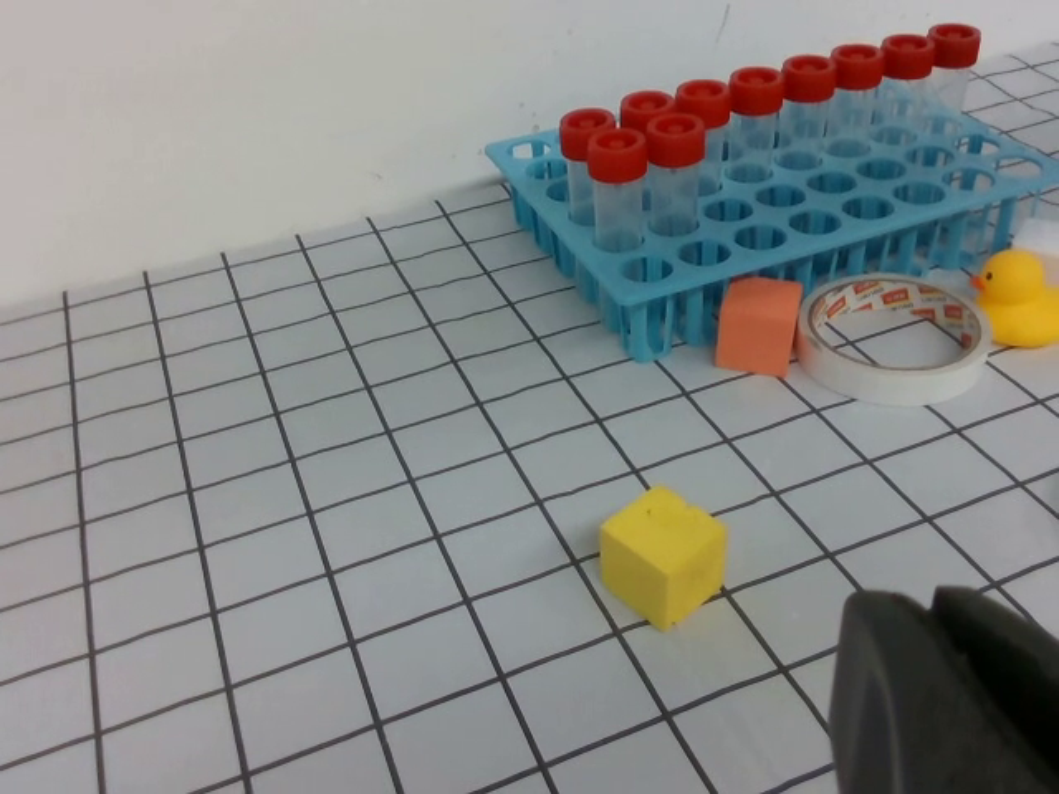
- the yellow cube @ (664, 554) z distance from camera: 14.7 inches
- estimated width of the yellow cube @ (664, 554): 2.0 inches
